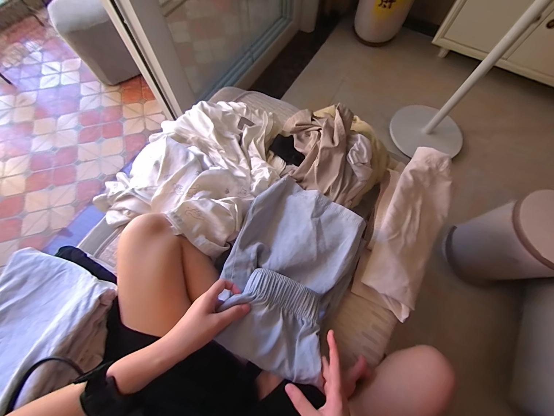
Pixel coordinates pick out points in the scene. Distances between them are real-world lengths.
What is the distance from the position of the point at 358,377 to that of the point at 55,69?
5.916ft

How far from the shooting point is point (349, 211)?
0.456 m

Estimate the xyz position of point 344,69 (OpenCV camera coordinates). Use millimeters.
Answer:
(379, -771, 1311)

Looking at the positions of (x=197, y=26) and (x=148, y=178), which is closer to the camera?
(x=148, y=178)

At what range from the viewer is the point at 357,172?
1.582ft

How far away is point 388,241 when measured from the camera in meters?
0.479

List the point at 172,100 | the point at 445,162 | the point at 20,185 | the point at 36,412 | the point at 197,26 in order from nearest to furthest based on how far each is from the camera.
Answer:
the point at 36,412 < the point at 445,162 < the point at 172,100 < the point at 20,185 < the point at 197,26

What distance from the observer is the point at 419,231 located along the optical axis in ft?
1.682

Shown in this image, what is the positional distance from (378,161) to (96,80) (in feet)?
4.533

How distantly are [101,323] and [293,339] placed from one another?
322 millimetres

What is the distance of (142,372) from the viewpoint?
0.923 feet

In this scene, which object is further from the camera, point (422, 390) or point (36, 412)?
point (422, 390)

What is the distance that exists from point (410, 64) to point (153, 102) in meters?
1.435

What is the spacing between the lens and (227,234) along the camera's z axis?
1.480ft

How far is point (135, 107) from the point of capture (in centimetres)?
116.8

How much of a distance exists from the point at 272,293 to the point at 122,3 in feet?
2.566

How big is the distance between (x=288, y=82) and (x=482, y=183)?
1.037m

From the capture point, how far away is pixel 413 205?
0.518 meters

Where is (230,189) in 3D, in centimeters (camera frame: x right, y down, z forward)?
(-9.8, -3.8, 50.0)

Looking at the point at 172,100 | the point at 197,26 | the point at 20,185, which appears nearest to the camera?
the point at 172,100

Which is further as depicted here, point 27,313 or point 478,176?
point 478,176

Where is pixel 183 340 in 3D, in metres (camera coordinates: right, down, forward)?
(-0.119, 0.168, 0.298)

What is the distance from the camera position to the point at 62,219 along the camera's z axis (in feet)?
3.144
